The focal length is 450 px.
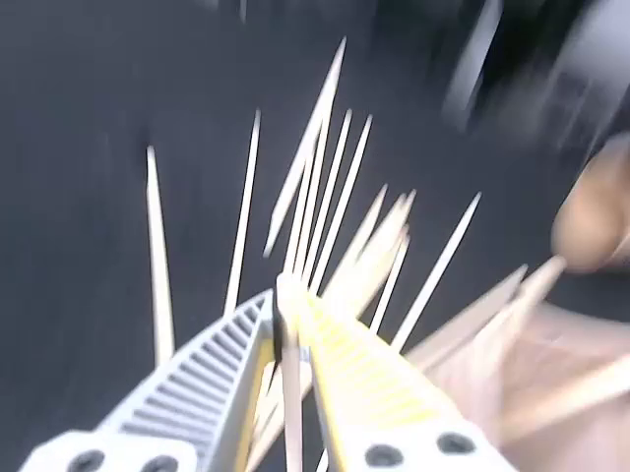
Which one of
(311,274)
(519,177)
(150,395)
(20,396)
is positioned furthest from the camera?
(519,177)

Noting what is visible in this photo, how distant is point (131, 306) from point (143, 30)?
0.31m

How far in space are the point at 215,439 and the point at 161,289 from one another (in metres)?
0.28

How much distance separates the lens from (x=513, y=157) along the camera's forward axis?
0.50m

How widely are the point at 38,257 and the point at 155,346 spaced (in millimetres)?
114

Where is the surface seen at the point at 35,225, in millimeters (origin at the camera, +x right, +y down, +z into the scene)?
(-209, -4, 350)

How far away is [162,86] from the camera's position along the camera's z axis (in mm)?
446

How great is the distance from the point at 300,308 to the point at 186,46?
17.18 inches

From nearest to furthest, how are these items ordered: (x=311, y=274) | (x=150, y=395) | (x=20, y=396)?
(x=150, y=395)
(x=20, y=396)
(x=311, y=274)

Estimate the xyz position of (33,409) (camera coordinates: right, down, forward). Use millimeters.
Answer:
(-173, 115, 287)

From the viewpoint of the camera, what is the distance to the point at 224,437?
0.08m

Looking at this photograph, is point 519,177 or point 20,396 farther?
point 519,177

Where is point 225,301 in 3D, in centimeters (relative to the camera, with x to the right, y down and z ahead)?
(-6.1, 5.5, 34.9)

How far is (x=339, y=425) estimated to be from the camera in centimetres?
8.2

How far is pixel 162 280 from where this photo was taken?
348 mm

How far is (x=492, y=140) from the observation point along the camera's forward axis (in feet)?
1.67

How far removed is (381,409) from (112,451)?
47 millimetres

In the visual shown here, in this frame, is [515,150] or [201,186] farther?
[515,150]

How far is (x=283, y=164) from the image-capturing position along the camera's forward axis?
0.43 m

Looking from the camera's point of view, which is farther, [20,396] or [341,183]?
[341,183]

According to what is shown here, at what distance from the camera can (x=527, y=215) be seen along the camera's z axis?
457mm

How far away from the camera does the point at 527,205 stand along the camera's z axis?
464mm

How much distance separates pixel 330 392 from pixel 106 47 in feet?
1.56
